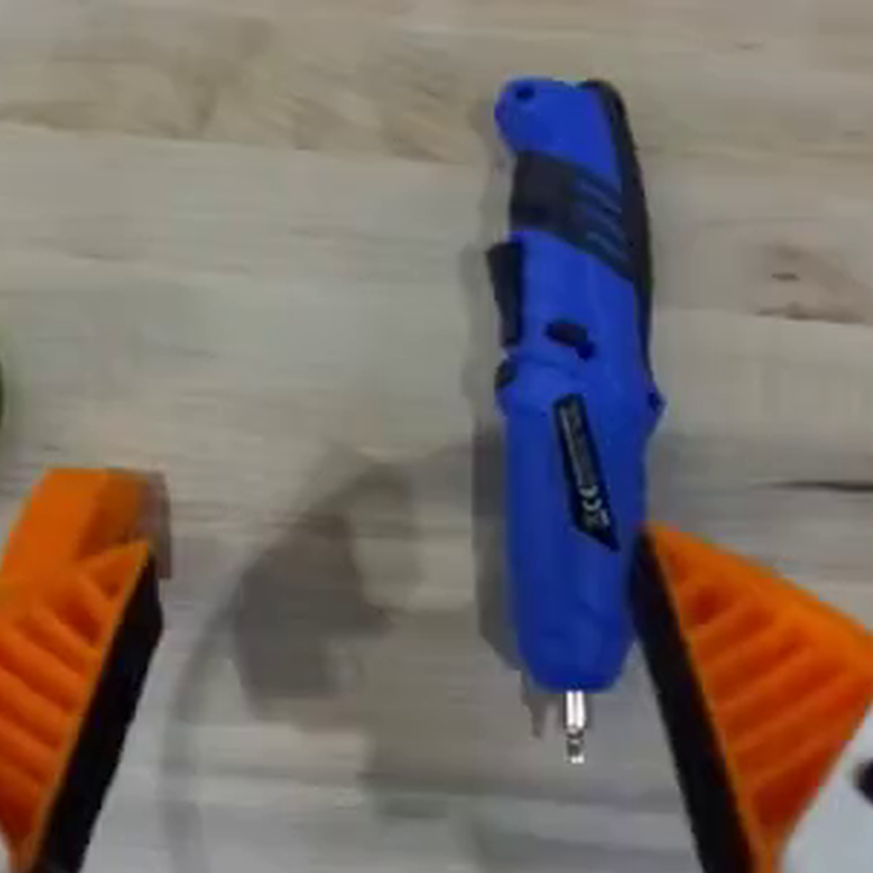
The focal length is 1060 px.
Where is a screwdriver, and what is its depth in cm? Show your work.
Position in the image: (570, 261)
Opposite edges: (559, 82), (597, 691)
Size in the image = sqrt((597 - 559)**2 + (691 - 82)**2) = 610 px
Physical size ~ 20.0 cm
Depth = focal length * physical size / size in the image = 1060 * 20.0 / 610 = 34.8 cm
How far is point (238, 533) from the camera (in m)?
0.379
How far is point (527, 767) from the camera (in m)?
0.377
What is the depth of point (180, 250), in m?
0.382
